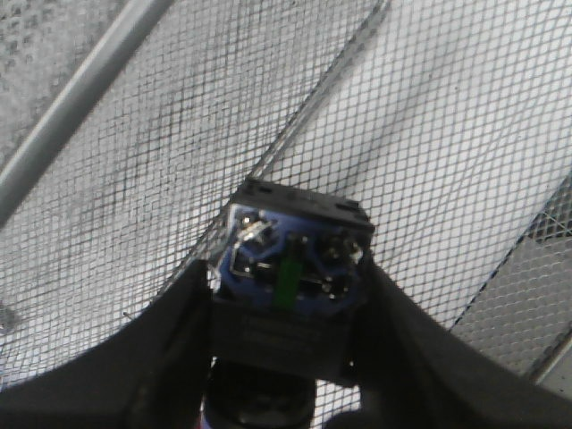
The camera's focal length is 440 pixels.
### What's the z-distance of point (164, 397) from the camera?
The depth is 3.0 inches.

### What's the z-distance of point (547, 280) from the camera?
The depth is 9.6 inches.

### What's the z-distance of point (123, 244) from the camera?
The depth is 9.6 inches.

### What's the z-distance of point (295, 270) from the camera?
The depth is 4.1 inches.

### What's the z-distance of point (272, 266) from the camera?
The depth is 4.2 inches.

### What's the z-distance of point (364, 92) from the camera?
The depth is 9.3 inches.

